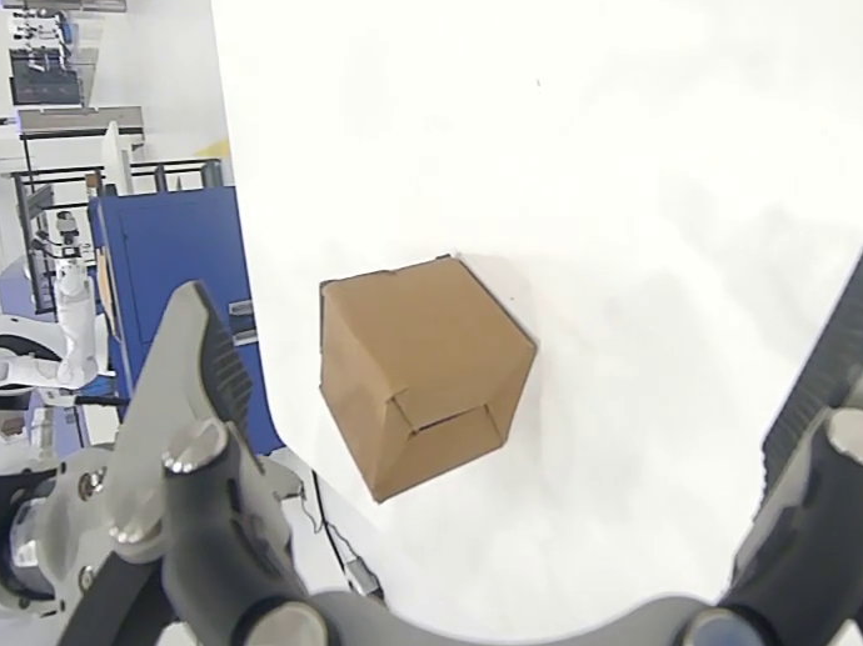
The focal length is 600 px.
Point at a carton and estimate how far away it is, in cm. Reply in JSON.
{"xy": [423, 381], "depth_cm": 27.0}
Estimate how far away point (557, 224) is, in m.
0.28
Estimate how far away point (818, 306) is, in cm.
19.3
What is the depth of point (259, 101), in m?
0.63
